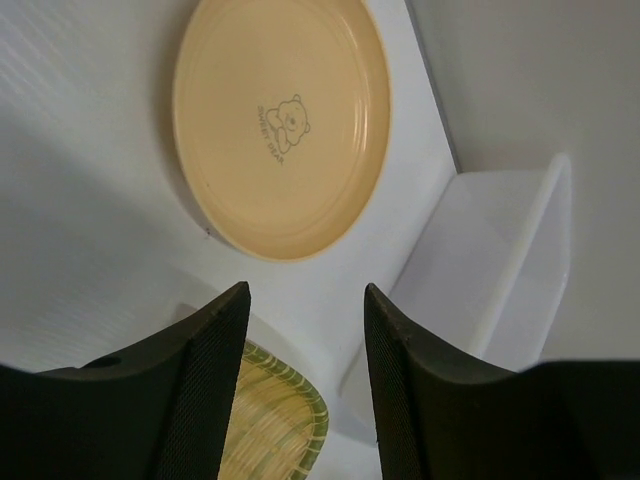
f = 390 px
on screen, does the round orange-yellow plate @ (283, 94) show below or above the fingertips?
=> In the image, the round orange-yellow plate @ (283, 94) is above the fingertips.
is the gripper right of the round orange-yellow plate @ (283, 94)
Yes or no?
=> Yes.
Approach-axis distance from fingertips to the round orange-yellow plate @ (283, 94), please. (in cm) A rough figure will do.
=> About 18 cm, forward only.
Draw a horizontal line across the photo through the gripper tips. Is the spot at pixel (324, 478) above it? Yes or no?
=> No.
